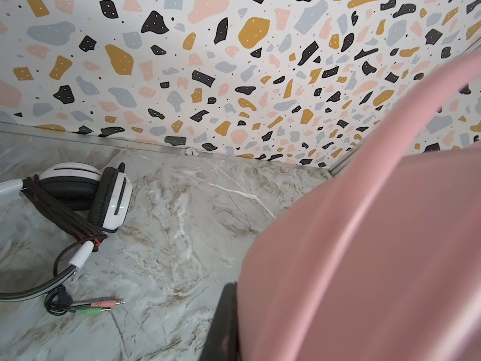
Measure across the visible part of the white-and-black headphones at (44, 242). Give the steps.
True size ≈ 16.8 cm
Edge pixels: (24, 179), (61, 295)
Size in pixels = sqrt((61 - 24)^2 + (295 - 179)^2) = 122 px
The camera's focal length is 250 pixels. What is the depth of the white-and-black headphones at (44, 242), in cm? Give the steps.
Depth = focal length * true size / size in pixels = 250 * 16.8 / 122 = 34.4 cm
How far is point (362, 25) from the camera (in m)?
0.560
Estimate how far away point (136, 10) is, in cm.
40.5
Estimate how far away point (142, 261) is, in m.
0.460
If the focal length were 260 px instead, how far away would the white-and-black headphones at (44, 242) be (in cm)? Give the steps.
Depth = focal length * true size / size in pixels = 260 * 16.8 / 122 = 35.8 cm
